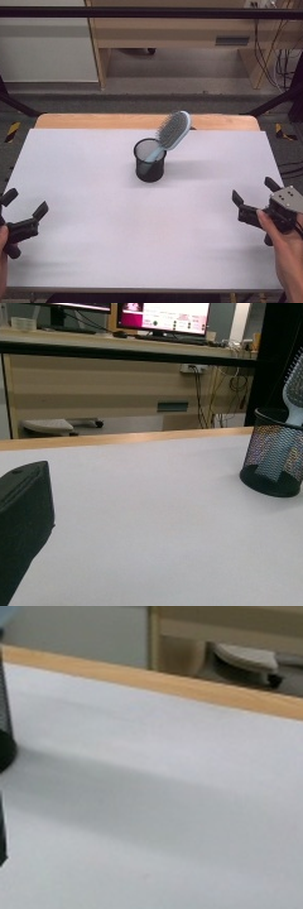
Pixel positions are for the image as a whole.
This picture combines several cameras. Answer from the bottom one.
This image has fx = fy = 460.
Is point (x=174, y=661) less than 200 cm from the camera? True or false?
True.
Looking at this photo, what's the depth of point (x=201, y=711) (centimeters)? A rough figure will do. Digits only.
42
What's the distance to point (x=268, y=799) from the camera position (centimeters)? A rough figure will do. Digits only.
31
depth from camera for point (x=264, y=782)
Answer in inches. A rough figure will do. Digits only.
13
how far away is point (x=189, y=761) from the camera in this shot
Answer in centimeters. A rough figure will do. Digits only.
35
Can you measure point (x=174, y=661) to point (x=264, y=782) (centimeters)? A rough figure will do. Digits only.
146
